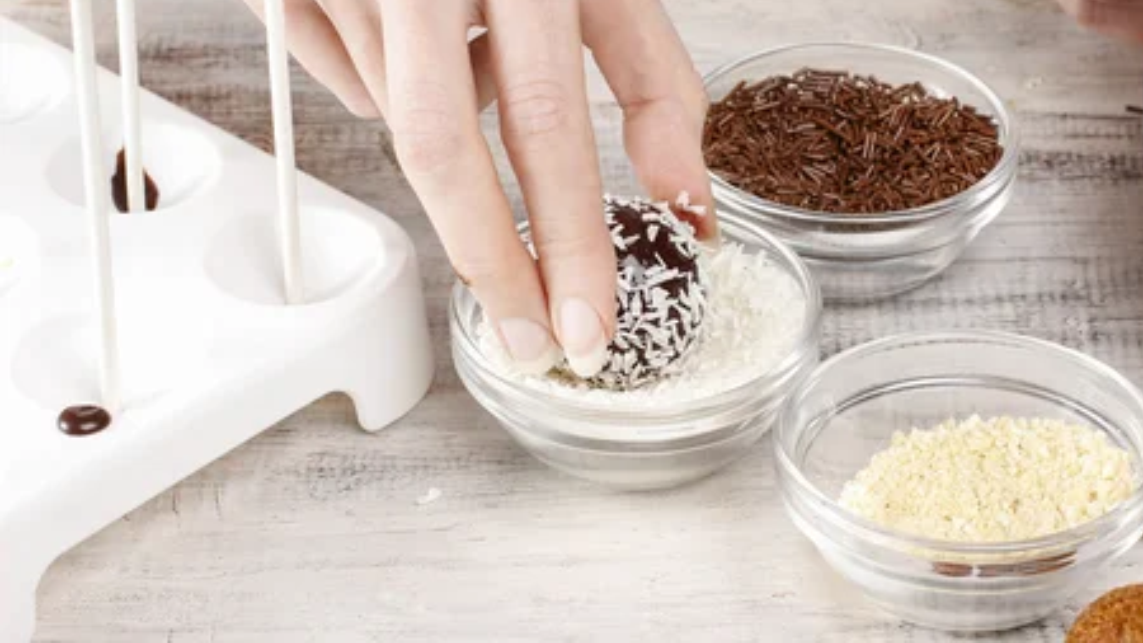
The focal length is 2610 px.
Does the bowl of chocolate sprinkles at 859,158 measure less than 5.7 centimetres from side to side?
A) No
B) Yes
-> A
Straight-line distance, the white glass bowl at 930,400 to the bowl of chocolate sprinkles at 859,158?
A) 14.1 centimetres
B) 5.1 centimetres
C) 3.0 centimetres
D) 8.5 centimetres
-> D
